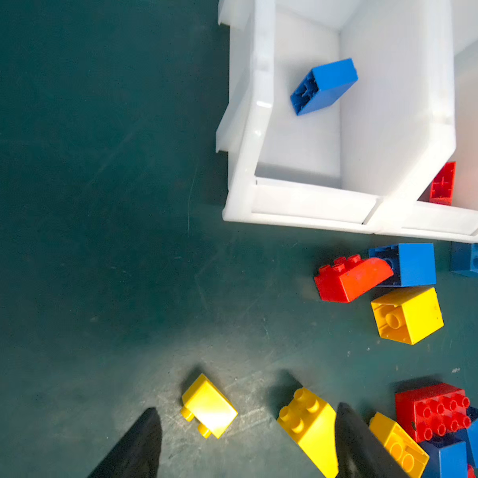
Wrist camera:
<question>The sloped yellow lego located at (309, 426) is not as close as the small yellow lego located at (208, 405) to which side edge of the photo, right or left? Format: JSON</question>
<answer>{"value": "left"}</answer>
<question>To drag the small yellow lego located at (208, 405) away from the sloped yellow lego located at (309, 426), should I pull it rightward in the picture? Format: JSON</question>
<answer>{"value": "no"}</answer>
